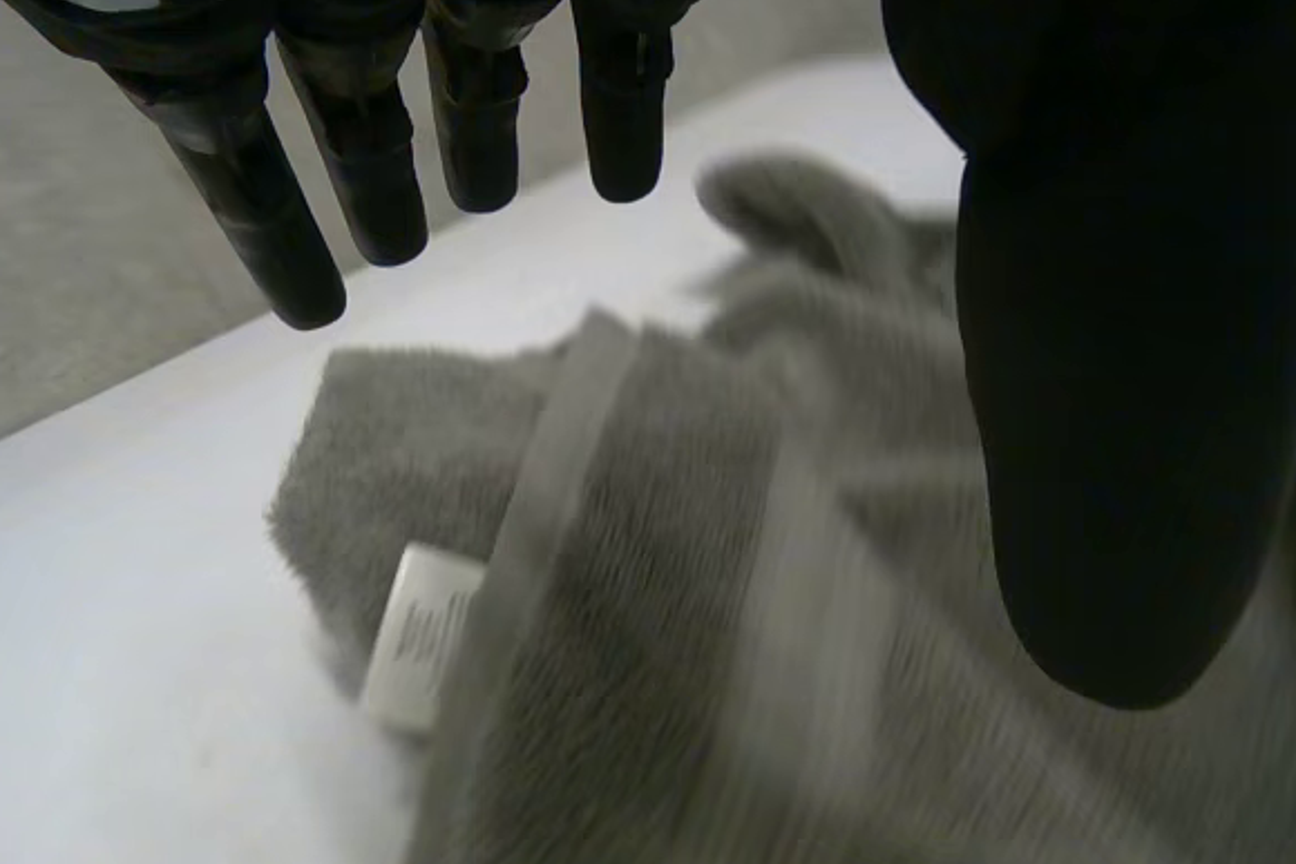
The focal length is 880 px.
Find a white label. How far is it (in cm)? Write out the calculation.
Location: (421, 632)
Edge pixels: (387, 729), (448, 551)
Span in the image = sqrt((448 - 387)^2 + (729 - 551)^2) = 188 px
Physical span: about 4.8 cm
Depth = focal length * physical span / span in the image = 880 * 4.8 / 188 = 22.5 cm
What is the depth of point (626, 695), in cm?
20.3
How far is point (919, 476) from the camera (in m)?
0.247
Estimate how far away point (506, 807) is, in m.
0.191
